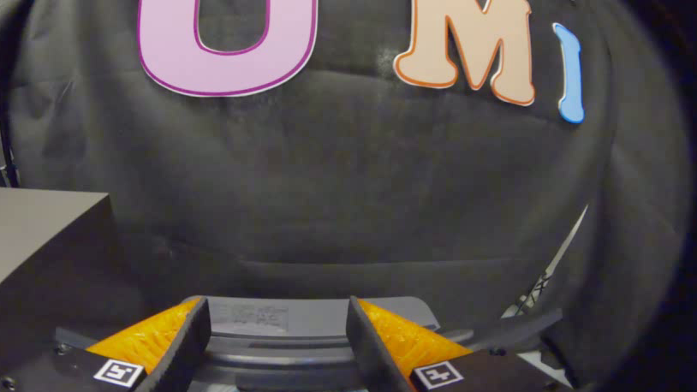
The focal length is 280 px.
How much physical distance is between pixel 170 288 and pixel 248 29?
60.3 centimetres

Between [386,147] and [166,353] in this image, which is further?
[386,147]

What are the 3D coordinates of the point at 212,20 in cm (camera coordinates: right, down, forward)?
(-16.4, -27.5, 27.2)

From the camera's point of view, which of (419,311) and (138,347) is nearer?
(138,347)

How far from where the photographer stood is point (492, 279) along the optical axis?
25.05 inches

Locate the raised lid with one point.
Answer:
(282, 322)

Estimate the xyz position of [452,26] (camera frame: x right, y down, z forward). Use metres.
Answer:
(0.167, -0.272, 0.311)

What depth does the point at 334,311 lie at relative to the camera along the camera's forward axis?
348mm

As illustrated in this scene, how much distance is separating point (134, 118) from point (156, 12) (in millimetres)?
201

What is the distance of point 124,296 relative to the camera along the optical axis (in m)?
0.192

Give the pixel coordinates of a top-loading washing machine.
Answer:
[282, 377]

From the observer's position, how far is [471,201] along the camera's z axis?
494mm

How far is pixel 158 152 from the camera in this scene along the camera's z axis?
0.364m

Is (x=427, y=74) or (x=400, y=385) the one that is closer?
(x=400, y=385)

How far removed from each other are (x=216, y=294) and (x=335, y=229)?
316 millimetres

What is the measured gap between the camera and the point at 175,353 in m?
0.073

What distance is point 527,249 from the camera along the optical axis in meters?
0.614

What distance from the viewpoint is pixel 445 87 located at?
37.5cm

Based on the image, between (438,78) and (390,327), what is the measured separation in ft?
1.180
